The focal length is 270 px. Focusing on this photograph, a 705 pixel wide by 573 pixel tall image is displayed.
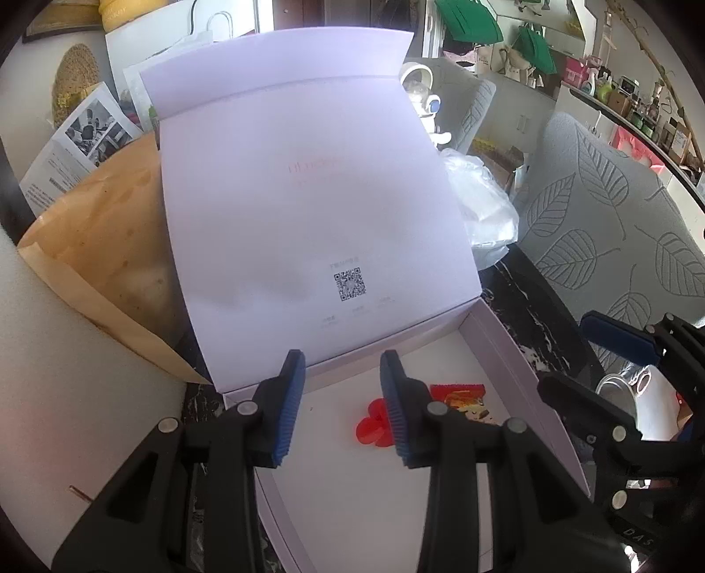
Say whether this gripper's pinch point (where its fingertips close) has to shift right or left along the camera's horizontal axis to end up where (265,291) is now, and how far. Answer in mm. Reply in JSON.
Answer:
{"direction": "left", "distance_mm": 51}

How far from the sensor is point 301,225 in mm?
179

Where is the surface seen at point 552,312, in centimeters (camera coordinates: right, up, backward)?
(26.8, -3.7, -26.9)

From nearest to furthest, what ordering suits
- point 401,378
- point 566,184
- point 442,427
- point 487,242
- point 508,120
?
1. point 442,427
2. point 401,378
3. point 487,242
4. point 566,184
5. point 508,120

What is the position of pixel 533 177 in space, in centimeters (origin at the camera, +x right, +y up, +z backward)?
(33.2, 18.4, -35.9)

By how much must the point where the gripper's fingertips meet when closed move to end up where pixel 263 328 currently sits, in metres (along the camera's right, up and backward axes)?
(-0.053, 0.005, -0.041)

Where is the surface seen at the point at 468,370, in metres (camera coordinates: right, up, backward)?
(0.119, -0.082, -0.229)

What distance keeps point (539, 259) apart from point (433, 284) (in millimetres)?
327

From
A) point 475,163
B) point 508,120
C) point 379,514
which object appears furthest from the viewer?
point 508,120

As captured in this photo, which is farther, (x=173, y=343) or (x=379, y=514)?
(x=173, y=343)

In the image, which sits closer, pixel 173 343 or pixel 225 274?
pixel 225 274

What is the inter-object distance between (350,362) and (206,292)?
4.57 inches

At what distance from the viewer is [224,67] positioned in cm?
14.1

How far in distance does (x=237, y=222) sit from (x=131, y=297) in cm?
11.2

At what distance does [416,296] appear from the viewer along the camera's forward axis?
19.7 cm

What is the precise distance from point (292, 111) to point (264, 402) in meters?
0.20

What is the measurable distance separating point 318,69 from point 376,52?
5.5 centimetres

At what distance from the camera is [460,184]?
0.23 meters

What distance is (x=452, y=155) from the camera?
0.821ft

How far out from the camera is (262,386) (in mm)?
90

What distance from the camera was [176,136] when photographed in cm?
15.8

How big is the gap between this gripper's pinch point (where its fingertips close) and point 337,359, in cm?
5.8

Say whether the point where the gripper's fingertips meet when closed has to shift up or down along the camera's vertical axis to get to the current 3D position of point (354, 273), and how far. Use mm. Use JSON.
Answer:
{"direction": "up", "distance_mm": 42}

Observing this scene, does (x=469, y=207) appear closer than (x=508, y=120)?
Yes

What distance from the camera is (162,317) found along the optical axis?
207 millimetres

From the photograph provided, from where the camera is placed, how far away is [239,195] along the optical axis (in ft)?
0.56

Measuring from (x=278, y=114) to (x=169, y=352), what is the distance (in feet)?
0.66
